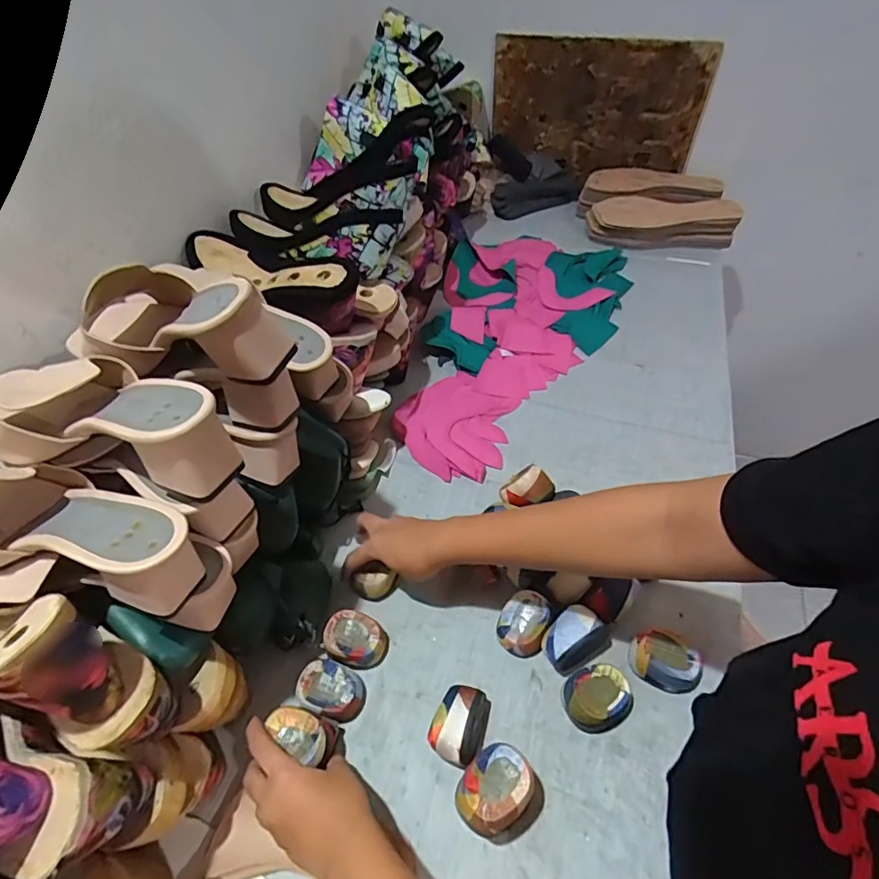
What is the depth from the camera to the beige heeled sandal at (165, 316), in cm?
42.2
